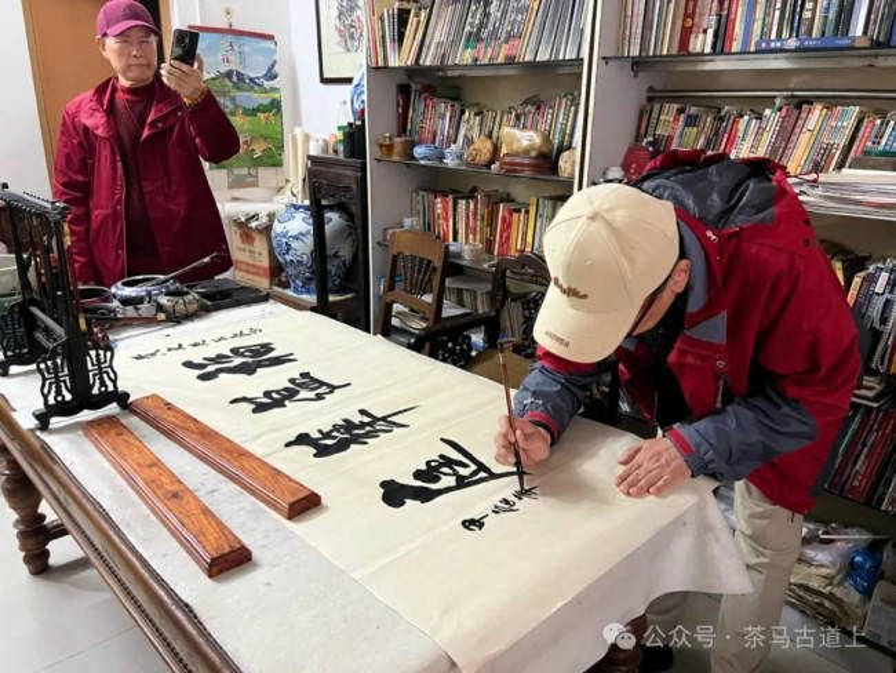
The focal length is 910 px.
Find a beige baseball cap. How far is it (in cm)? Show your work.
Location: (603, 268)
Endpoints: (563, 356), (638, 189)
Size in pixels = sqrt((638 - 563)**2 + (356 - 189)**2) = 183 px
True size ~ 24.8 cm
Depth = focal length * true size / size in pixels = 910 * 24.8 / 183 = 123.3 cm
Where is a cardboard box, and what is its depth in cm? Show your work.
Location: (251, 250)
Endpoints: (239, 206), (263, 288)
Size in pixels = sqrt((263 - 239)**2 + (288 - 206)**2) = 85 px
True size ~ 33.1 cm
Depth = focal length * true size / size in pixels = 910 * 33.1 / 85 = 354.4 cm
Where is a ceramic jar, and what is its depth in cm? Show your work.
Location: (303, 246)
Endpoints: (291, 203), (337, 291)
Size in pixels = sqrt((337 - 291)**2 + (291 - 203)**2) = 99 px
True size ~ 33.8 cm
Depth = focal length * true size / size in pixels = 910 * 33.8 / 99 = 310.7 cm
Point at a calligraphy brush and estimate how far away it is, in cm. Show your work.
Location: (510, 407)
Endpoints: (501, 339), (521, 488)
Size in pixels = sqrt((521 - 501)**2 + (488 - 339)**2) = 150 px
True size ~ 22.1 cm
Depth = focal length * true size / size in pixels = 910 * 22.1 / 150 = 134.1 cm
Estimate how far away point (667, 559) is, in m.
1.272
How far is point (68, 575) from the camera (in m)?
2.011
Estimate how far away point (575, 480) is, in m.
1.322
